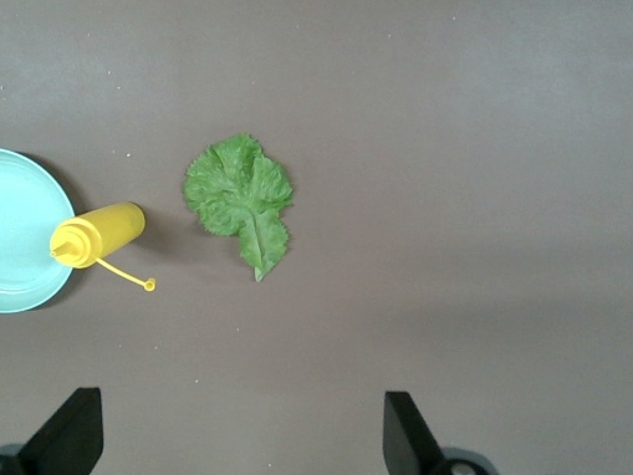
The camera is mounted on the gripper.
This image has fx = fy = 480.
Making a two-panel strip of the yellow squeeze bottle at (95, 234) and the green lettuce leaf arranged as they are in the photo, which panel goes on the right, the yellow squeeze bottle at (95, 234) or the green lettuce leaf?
the green lettuce leaf
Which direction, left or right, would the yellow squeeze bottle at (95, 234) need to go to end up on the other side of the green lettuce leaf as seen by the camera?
right
